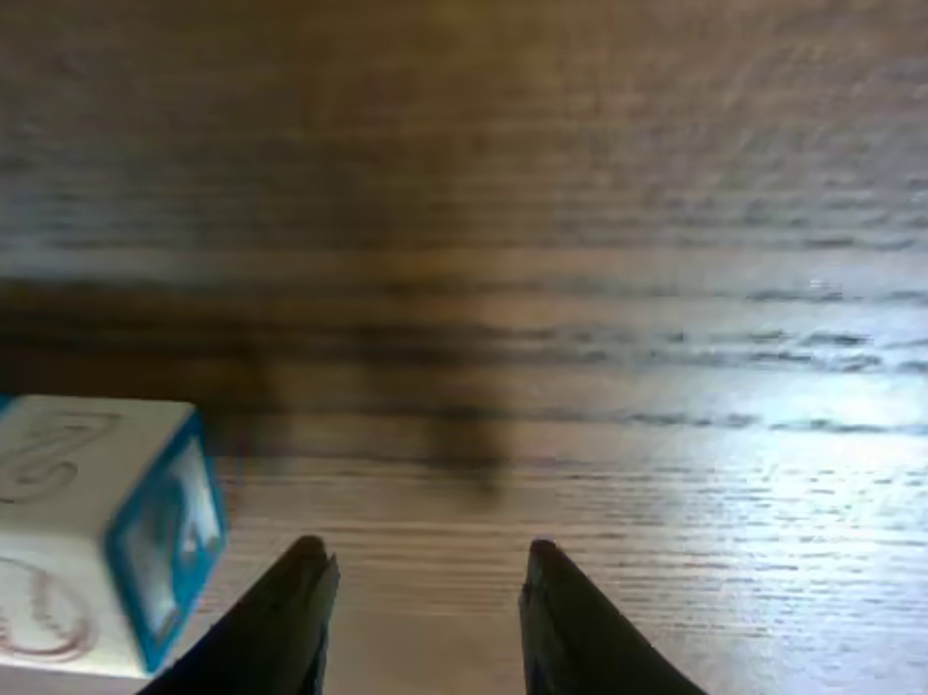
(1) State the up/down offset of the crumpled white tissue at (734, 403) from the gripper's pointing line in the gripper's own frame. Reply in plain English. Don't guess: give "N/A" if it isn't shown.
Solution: N/A
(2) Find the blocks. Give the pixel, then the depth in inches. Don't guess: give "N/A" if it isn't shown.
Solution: (10, 556), 3.2 inches
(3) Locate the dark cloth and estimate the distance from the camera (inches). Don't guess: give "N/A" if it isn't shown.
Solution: N/A
